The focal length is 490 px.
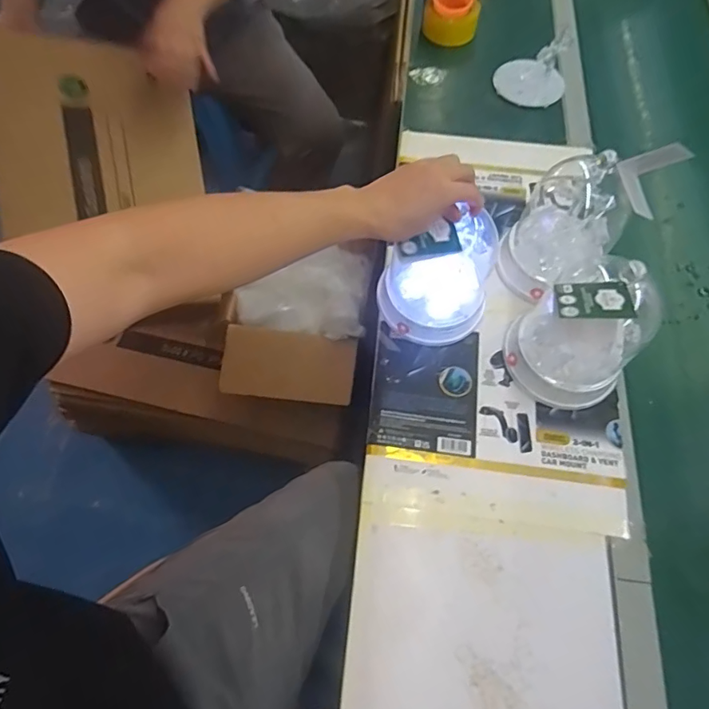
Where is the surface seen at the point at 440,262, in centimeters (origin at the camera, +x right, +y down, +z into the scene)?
(11.5, -12.3, 65.5)

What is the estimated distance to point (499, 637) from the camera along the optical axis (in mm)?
535

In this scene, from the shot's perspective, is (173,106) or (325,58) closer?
(173,106)

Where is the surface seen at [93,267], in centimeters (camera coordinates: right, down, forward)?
(-17.2, -5.7, 32.5)

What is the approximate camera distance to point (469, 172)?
51.4cm

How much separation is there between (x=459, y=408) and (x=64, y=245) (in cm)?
49.2

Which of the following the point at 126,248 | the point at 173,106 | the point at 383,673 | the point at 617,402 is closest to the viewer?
the point at 126,248

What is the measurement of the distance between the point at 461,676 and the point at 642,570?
247mm

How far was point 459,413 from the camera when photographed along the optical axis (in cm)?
65.1

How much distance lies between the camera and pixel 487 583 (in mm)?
560

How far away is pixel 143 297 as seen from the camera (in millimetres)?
354

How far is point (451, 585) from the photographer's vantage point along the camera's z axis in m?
0.558

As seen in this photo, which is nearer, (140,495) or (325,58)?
(140,495)

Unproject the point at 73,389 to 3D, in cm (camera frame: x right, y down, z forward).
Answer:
(-68.6, 8.5, 120.0)

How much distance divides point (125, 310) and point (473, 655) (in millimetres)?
495

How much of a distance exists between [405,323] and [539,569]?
13.71 inches

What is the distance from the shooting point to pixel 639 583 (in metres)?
0.564

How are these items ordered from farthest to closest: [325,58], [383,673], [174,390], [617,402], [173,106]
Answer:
[325,58]
[174,390]
[173,106]
[617,402]
[383,673]

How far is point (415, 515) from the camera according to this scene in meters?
0.592

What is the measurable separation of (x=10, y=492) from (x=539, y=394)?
1.358 metres

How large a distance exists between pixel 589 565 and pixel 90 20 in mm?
1583

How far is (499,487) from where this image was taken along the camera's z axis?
1.997ft

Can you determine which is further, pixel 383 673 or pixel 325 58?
pixel 325 58
